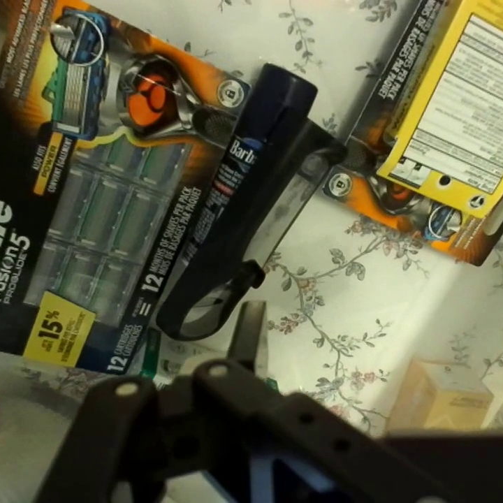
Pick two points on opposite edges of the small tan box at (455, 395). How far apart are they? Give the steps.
True size ≈ 7.1 cm
Opposite edges: (398, 395), (492, 395)
Apparent size = 492 − 398 = 94 px
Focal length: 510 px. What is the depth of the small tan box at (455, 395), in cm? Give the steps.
Distance from the camera = focal length × true size / apparent size = 510 × 7.1 / 94 = 38.5 cm
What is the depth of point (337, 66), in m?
0.305
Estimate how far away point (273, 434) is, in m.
0.088
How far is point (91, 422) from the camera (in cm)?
9.7
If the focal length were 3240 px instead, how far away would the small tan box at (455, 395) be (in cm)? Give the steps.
Distance from the camera = focal length × true size / apparent size = 3240 × 7.1 / 94 = 244.7 cm
